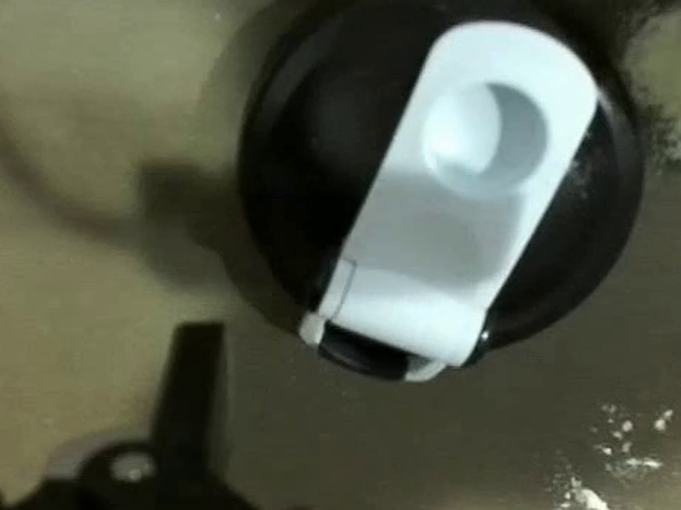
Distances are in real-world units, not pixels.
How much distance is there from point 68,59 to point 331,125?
2.88 inches

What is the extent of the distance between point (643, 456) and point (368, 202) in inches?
5.02

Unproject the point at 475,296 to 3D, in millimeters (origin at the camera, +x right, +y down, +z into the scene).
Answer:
(30, 9, 240)

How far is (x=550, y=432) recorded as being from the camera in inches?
12.09

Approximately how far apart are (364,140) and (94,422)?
0.426 ft

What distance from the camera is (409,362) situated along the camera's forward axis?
26.1 cm

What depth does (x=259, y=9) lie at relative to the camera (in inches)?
10.20

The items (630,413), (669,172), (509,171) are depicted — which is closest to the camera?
(509,171)

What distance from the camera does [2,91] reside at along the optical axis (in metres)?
0.27

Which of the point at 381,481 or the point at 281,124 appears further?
the point at 381,481

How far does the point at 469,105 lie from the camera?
230 millimetres

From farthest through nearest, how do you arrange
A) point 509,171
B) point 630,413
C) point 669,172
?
point 630,413
point 669,172
point 509,171

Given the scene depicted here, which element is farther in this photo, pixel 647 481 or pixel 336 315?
pixel 647 481

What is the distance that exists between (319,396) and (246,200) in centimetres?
7.5

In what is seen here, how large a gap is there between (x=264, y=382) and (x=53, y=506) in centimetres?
19.0

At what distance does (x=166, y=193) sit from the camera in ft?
0.93

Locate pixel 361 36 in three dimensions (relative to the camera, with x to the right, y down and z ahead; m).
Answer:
(0.004, -0.048, 0.236)

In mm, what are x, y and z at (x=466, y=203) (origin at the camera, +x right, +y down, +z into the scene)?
(27, -11, 233)

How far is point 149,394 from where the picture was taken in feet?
1.01

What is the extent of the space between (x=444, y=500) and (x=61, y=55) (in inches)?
6.56

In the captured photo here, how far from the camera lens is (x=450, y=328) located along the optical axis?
24.3cm

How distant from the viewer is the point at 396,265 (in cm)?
24.0
